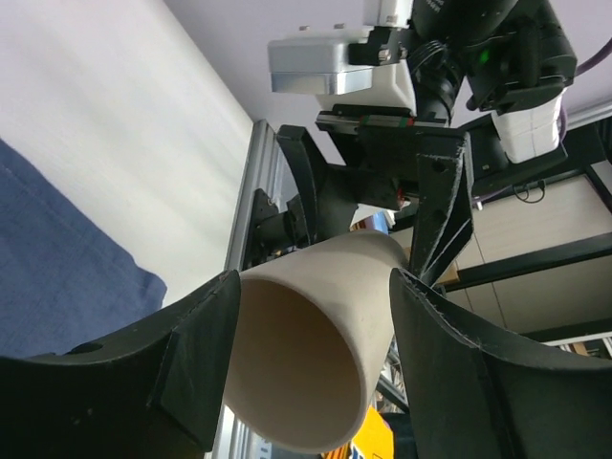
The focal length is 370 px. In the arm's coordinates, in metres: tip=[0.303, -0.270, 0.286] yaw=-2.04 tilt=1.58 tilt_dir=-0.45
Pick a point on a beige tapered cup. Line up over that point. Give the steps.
Beige tapered cup: at (316, 329)
Where the gripper would land: (304, 281)
Offset right in the image ≈ 0.067 m
Offset up in the image ≈ 0.016 m (as if seen from straight overhead; perspective puts the point's pixel below the landing spot)
Image right, in the arm's axes = (cos(yaw), sin(yaw)) = (cos(-2.04), sin(-2.04)) = (-0.452, -0.892)
Image up, in the arm's axes = (-sin(yaw), cos(yaw)) = (0.892, -0.452)
Move = offset right × image right + offset up × image up = 0.067 × (-0.452, -0.892) + 0.016 × (0.892, -0.452) = (-0.016, -0.067) m
Goal = tip + move = (0.303, -0.270) + (-0.016, -0.067) = (0.287, -0.337) m
Length of the move = √((-0.016)² + (-0.067)²) = 0.069 m
Already lined up (within 0.02 m)? 0.069 ≥ 0.02, so no
